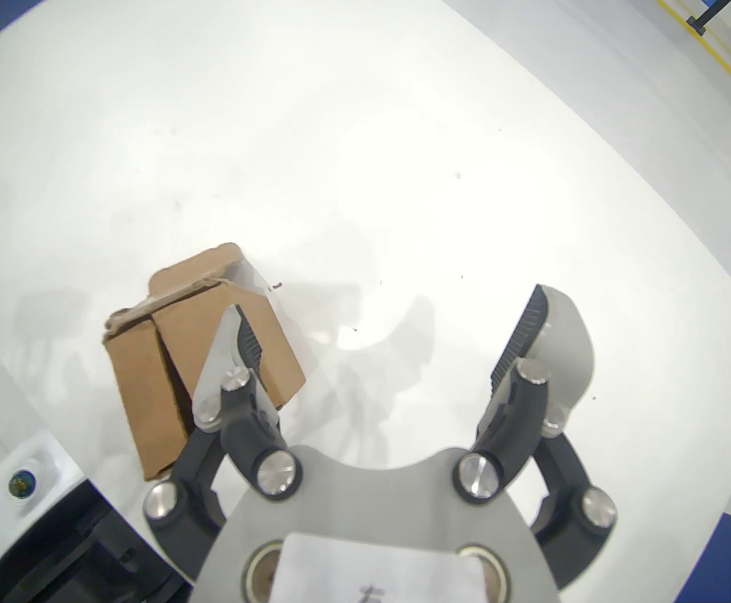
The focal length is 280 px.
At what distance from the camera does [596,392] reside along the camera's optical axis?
25.7 cm

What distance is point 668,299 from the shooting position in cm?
29.1

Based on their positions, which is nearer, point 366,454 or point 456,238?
point 366,454

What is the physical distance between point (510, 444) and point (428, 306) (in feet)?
0.626

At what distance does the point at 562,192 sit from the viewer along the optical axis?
0.296 meters

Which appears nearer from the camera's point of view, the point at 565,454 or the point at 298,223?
the point at 565,454

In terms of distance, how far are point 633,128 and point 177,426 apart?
1.922m

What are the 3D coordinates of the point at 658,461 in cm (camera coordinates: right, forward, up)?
(27.9, 25.2, -17.6)

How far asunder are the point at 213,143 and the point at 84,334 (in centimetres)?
20.0

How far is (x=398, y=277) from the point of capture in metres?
0.251

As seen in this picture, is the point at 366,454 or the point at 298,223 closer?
the point at 366,454

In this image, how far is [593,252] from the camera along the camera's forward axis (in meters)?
0.287

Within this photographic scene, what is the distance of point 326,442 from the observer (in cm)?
21.5

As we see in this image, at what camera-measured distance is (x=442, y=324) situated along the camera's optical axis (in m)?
0.249

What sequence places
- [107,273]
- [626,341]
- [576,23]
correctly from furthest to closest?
[576,23] → [626,341] → [107,273]

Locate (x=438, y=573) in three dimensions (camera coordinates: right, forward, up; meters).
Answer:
(0.010, 0.043, -0.048)

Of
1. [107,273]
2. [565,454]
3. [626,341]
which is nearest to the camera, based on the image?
[565,454]

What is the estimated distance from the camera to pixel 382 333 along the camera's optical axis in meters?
0.239

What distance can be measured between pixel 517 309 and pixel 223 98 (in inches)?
13.98

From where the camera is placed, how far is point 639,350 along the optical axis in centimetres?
27.3

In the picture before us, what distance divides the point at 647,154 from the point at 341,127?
5.539 feet

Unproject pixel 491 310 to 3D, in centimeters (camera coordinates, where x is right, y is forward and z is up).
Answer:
(10.8, 25.8, -2.2)

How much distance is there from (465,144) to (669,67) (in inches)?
89.15
